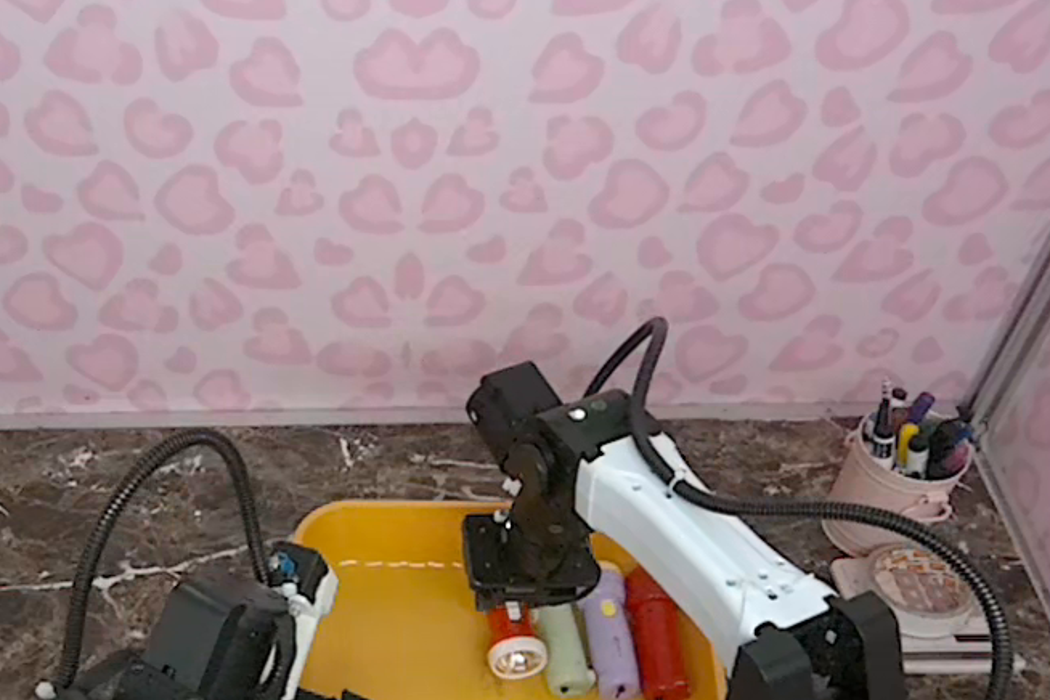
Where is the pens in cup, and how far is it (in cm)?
(906, 434), 102.2 cm
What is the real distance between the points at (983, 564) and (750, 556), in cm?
54.1
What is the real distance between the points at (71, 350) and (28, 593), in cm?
25.8
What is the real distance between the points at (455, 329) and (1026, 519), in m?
0.606
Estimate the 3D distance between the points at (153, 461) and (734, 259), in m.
0.719
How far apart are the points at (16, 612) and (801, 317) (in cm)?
80.4
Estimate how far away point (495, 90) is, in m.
1.005
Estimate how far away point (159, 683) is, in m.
0.626
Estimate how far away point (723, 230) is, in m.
1.105
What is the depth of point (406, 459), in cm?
120.1
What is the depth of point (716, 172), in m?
1.064
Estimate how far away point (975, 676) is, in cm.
103.2
